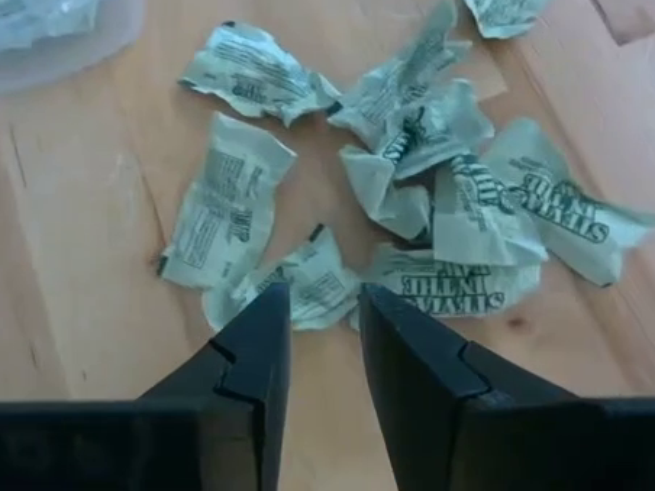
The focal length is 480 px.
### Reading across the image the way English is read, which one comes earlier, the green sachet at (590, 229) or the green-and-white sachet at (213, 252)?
the green-and-white sachet

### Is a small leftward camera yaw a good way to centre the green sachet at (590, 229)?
no

